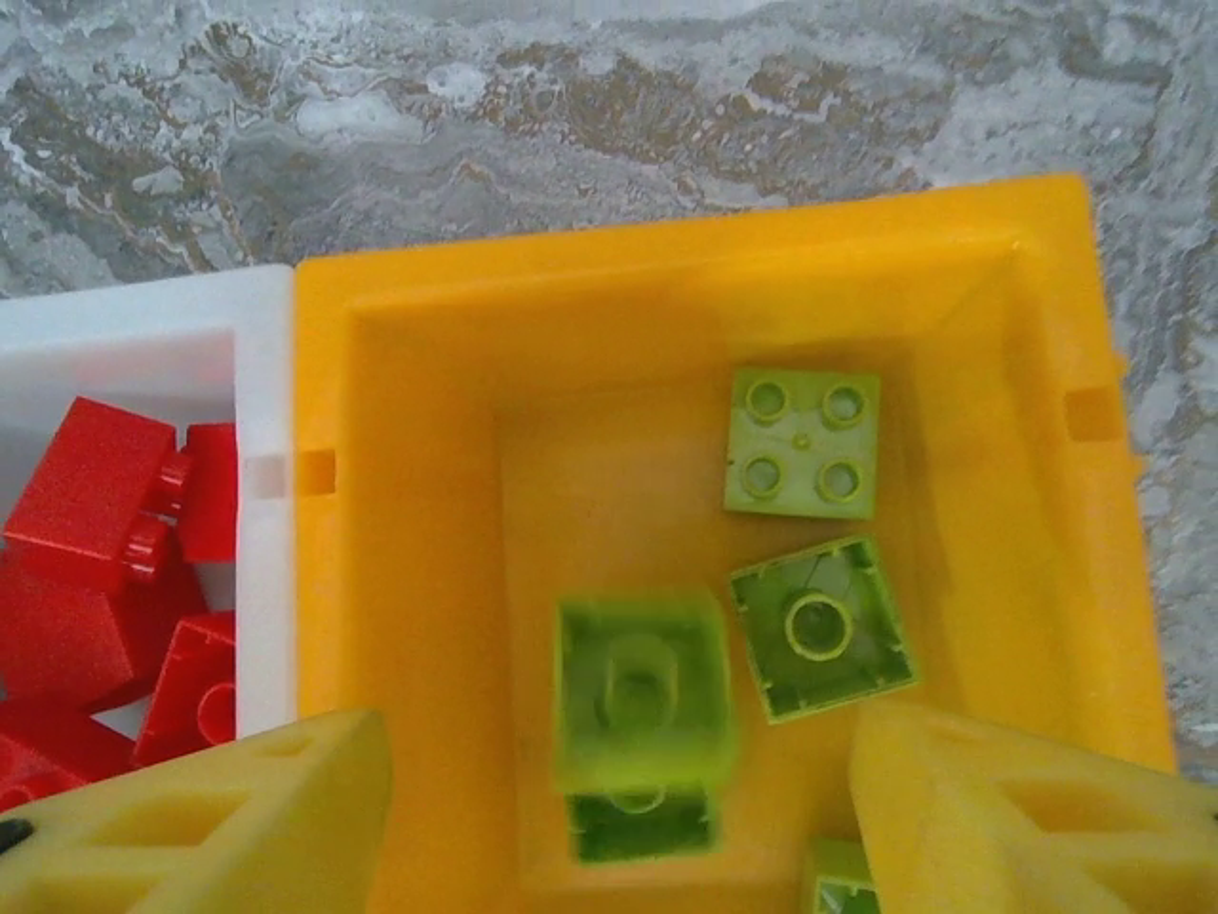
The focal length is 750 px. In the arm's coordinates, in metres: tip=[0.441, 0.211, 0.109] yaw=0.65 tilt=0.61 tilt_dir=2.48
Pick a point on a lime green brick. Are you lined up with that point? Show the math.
Lime green brick: at (644, 690)
Going straight down, the gripper lands at: (669, 672)
Gap right in the image ≈ -0.005 m
Gap up in the image ≈ -0.004 m
Image right, in the arm's axes = (cos(yaw), sin(yaw)) = (cos(0.65), sin(0.65)) = (0.796, 0.605)
Image up, in the arm's axes = (-sin(yaw), cos(yaw)) = (-0.605, 0.796)
Move = gap right × image right + gap up × image up = -0.005 × (0.796, 0.605) + (-0.004) × (-0.605, 0.796) = (-0.002, -0.006) m
New position = tip + move = (0.441, 0.211) + (-0.002, -0.006) = (0.439, 0.205) m
Distance to move = √((-0.002)² + (-0.006)²) = 0.006 m
Lined up (within 0.02 m)? 0.006 < 0.02, so yes
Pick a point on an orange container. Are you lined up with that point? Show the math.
Orange container: at (514, 400)
Going straight down, the gripper lands at: (669, 672)
Gap right in the image ≈ -0.035 m
Gap up in the image ≈ 0.061 m
Image right, in the arm's axes = (cos(yaw), sin(yaw)) = (cos(0.65), sin(0.65)) = (0.796, 0.605)
Image up, in the arm's axes = (-sin(yaw), cos(yaw)) = (-0.605, 0.796)
Move = gap right × image right + gap up × image up = -0.035 × (0.796, 0.605) + 0.061 × (-0.605, 0.796) = (-0.065, 0.027) m
New position = tip + move = (0.441, 0.211) + (-0.065, 0.027) = (0.376, 0.238) m
Distance to move = √((-0.065)² + 0.027²) = 0.070 m
Lined up (within 0.02 m)? 0.070 ≥ 0.02, so no
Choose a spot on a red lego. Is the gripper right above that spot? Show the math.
Red lego: at (86, 528)
Going straight down, the gripper lands at: (669, 672)
Gap right in the image ≈ -0.111 m
Gap up in the image ≈ 0.031 m
Image right, in the arm's axes = (cos(yaw), sin(yaw)) = (cos(0.65), sin(0.65)) = (0.796, 0.605)
Image up, in the arm's axes = (-sin(yaw), cos(yaw)) = (-0.605, 0.796)
Move = gap right × image right + gap up × image up = -0.111 × (0.796, 0.605) + 0.031 × (-0.605, 0.796) = (-0.107, -0.042) m
New position = tip + move = (0.441, 0.211) + (-0.107, -0.042) = (0.334, 0.169) m
Distance to move = √((-0.107)² + (-0.042)²) = 0.115 m
Lined up (within 0.02 m)? 0.115 ≥ 0.02, so no
